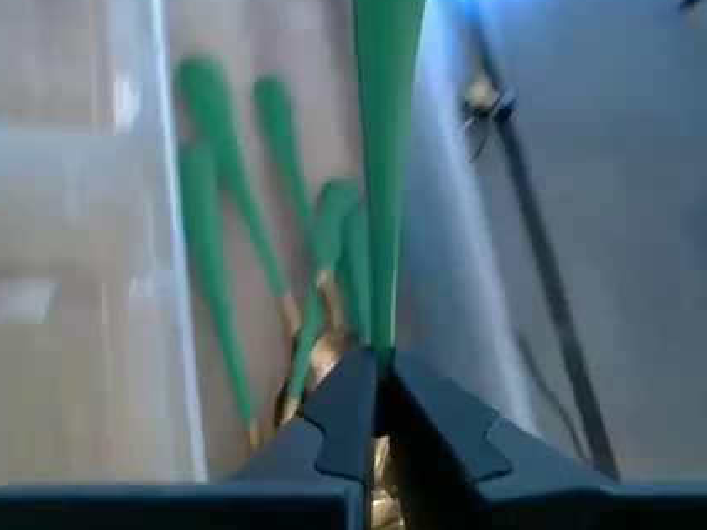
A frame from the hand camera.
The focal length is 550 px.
Depth to the point at (x=215, y=143), please. Roughly is fine. Don't use digits. -> Two hundred twenty millimetres.
Looking at this photo, would you say the point at (x=672, y=423) is nearer to the camera than the point at (x=469, y=188)? -> No.
How far into the scene is the point at (x=588, y=109), counting from the camera? Roughly is fine. Don't use digits. -> One thousand seven hundred fifteen millimetres.
The point at (x=402, y=363) vs the point at (x=291, y=448): how much deeper into the scene is the first? Roughly is fine. Don't use digits. -> Thirty-two millimetres.
Is the point at (x=57, y=178) less than 100 millimetres from the camera? -> No.
Between the point at (x=57, y=178) and the point at (x=672, y=423), how far is it? Roughly is fine. Don't use digits. -> One thousand six hundred fifty-six millimetres.
In the actual world, the point at (x=402, y=363) is how far from the point at (x=588, y=109)? Roughly is fine. Don't use digits. -> One thousand eight hundred thirty-seven millimetres.
